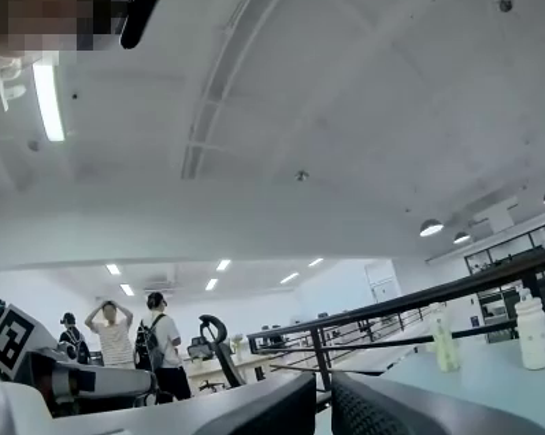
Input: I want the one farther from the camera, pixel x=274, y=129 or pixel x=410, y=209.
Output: pixel x=410, y=209
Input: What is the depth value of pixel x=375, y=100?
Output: 2.67 meters
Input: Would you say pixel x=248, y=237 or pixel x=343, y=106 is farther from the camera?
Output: pixel x=248, y=237
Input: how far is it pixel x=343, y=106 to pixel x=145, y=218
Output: 3.19 meters
